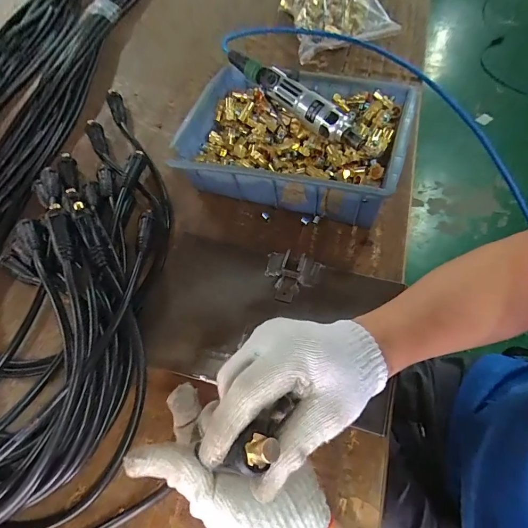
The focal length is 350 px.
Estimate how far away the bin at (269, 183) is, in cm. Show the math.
Edge pixels: (187, 115), (404, 166)
Physical size ≈ 32.2 cm
Size in pixels = √((404 - 187)² + (166 - 115)²) = 223 px
Depth = focal length × physical size / size in pixels = 350 × 32.2 / 223 = 50.5 cm
